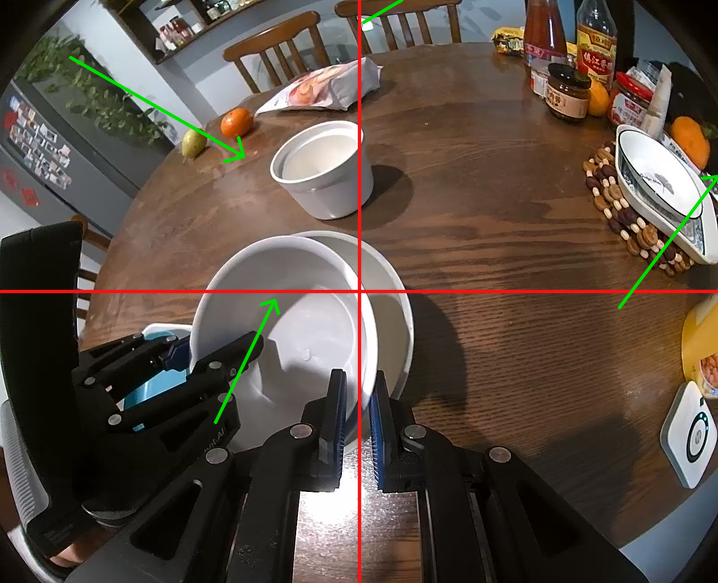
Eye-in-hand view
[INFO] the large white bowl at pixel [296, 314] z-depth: 17.1cm
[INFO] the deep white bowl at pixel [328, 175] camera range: 18.8cm
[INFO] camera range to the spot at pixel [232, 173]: 35.2cm
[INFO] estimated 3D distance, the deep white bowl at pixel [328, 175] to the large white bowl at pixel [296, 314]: 10.5cm
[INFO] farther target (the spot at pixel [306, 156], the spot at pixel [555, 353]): the spot at pixel [306, 156]
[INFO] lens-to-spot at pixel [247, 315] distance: 16.7cm
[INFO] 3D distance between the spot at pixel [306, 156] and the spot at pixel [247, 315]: 16.5cm
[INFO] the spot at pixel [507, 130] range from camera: 23.4cm
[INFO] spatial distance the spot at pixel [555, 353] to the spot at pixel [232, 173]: 44.5cm
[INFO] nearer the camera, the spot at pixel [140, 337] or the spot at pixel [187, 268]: the spot at pixel [140, 337]
